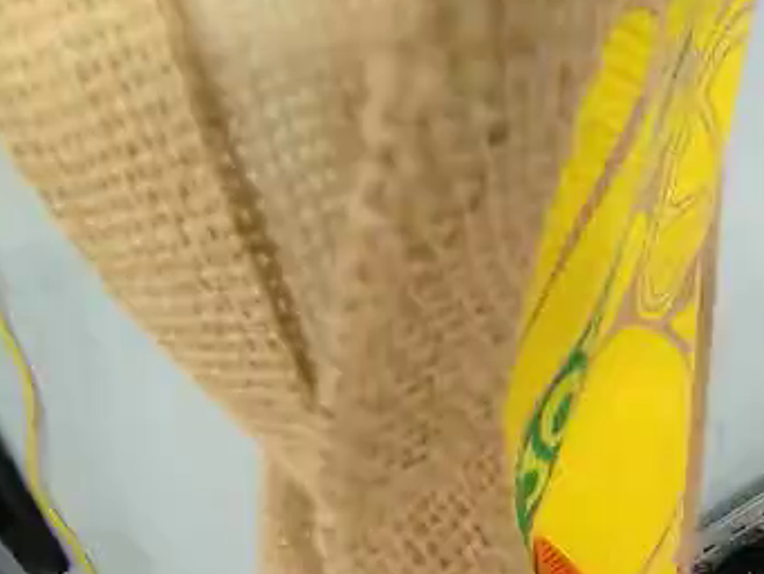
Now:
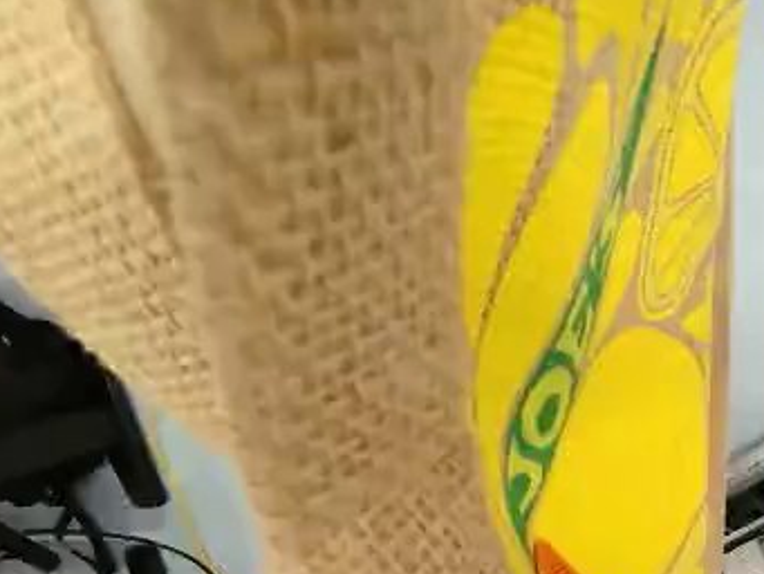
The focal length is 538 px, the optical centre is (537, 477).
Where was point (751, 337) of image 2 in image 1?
out of view
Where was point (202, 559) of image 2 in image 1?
out of view
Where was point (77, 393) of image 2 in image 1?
out of view
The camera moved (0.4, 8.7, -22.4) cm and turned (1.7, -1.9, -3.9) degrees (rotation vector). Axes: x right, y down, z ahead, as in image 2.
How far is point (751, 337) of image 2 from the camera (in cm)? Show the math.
Match in image 1: out of view, so can't triangulate
Depth ≈ 94.0 cm
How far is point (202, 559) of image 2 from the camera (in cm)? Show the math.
Match in image 1: out of view, so can't triangulate
Depth ≈ 132.0 cm
